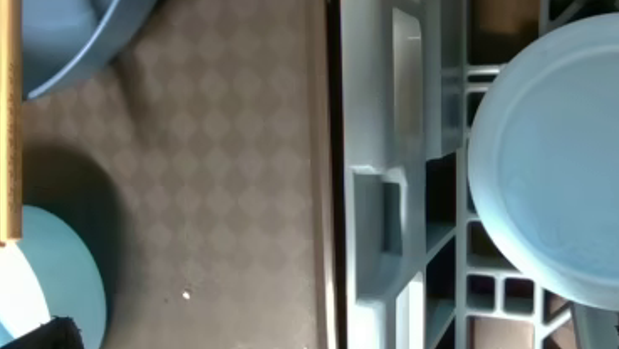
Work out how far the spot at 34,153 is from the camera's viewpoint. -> Maybe 11.8 in.
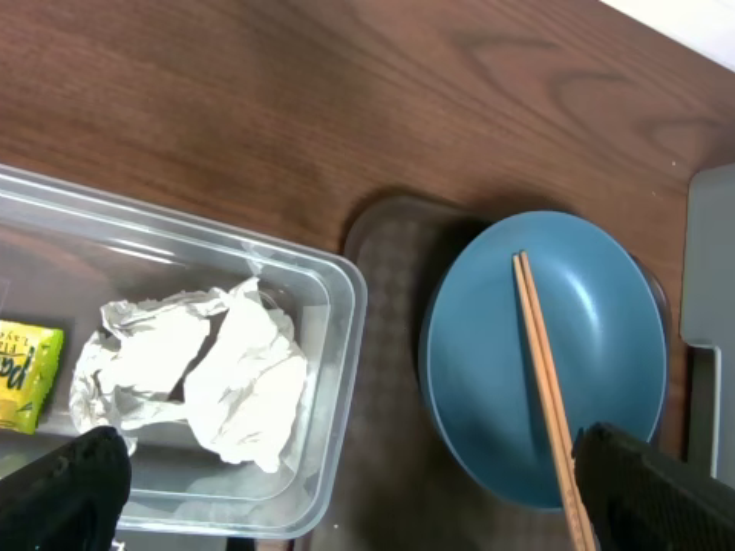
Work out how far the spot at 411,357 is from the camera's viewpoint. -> Maybe 14.1 in.
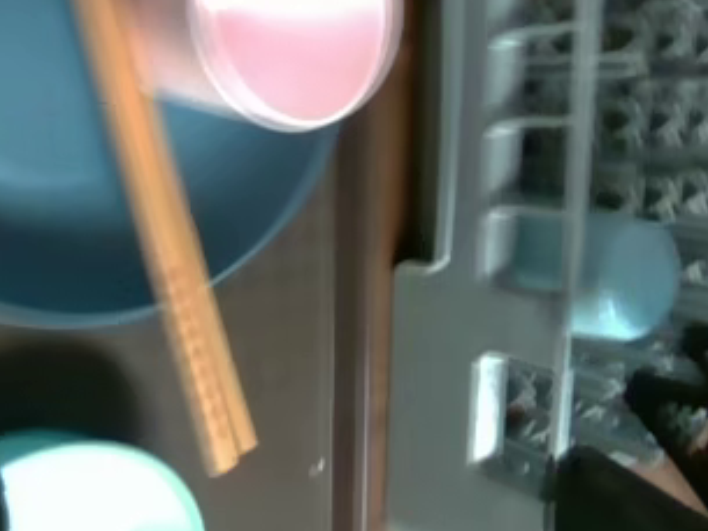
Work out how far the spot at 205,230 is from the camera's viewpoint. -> Maybe 11.2 in.
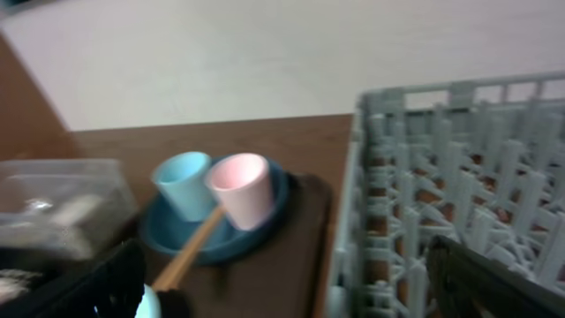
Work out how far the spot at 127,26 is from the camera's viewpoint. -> Maybe 26.8 in.
